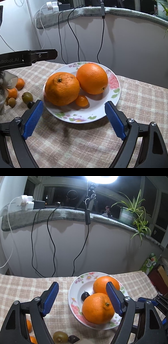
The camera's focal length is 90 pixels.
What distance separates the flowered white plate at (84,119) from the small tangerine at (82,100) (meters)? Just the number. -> 0.044
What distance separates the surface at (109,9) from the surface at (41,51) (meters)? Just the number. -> 0.313
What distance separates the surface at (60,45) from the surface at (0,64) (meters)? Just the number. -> 0.470
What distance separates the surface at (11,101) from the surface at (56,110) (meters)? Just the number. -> 0.155
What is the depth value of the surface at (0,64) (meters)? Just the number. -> 0.065
